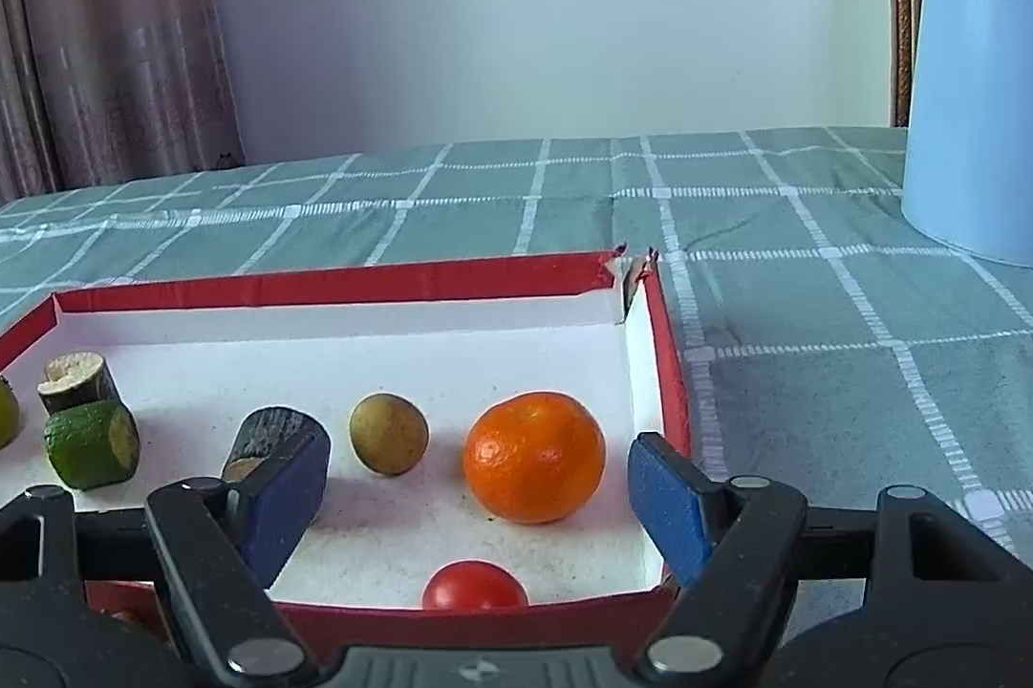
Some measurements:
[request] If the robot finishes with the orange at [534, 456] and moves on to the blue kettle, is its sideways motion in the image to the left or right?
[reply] Right
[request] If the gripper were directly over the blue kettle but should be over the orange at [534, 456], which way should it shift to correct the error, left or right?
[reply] Left
